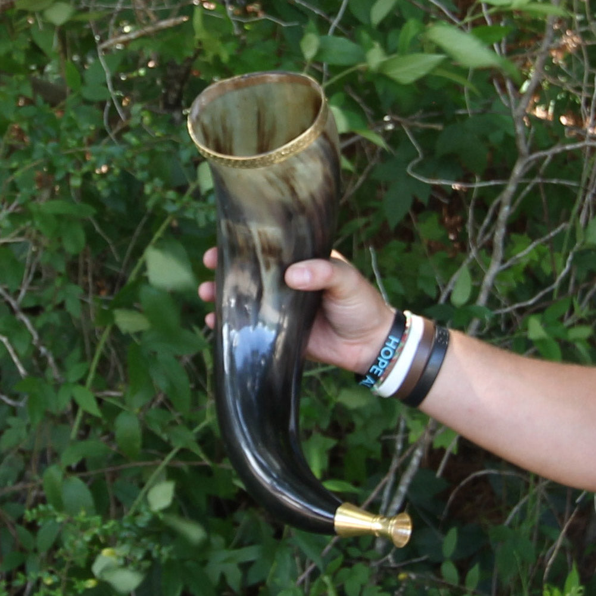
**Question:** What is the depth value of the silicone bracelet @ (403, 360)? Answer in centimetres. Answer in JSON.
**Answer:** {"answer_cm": 89.2}

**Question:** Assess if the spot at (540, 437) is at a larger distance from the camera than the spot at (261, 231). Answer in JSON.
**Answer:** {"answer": true}

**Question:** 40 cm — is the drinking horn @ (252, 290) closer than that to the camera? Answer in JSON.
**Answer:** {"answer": false}

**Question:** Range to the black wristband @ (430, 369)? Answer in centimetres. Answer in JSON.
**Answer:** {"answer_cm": 88.8}

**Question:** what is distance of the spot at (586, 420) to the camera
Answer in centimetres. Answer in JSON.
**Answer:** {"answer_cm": 88.8}

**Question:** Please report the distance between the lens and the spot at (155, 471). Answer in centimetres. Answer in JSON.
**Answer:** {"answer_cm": 103.5}

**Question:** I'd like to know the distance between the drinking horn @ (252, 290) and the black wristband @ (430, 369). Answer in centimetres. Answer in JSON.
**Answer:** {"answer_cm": 18.3}

